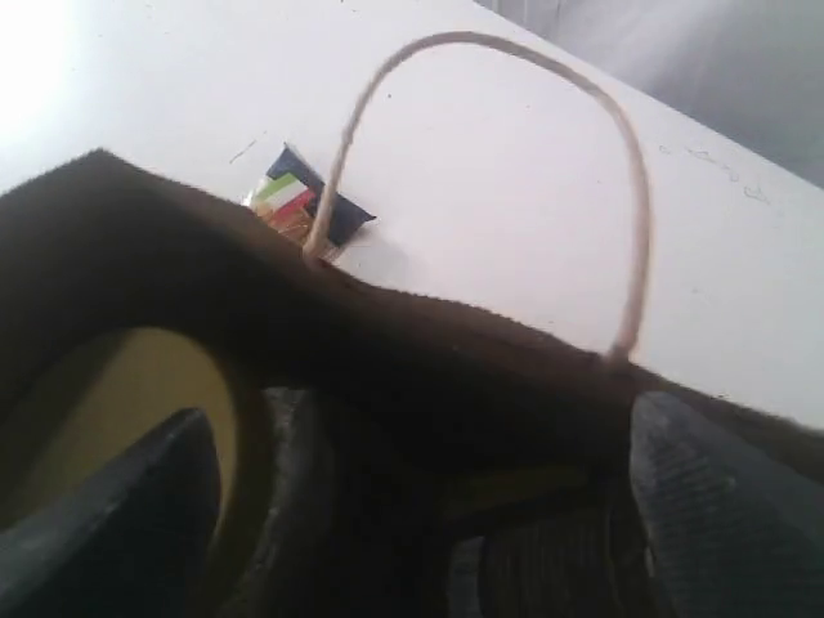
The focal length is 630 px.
lateral correction for the yellow lid located at (142, 388):
left
the yellow lid located at (142, 388) range from camera:
182 mm
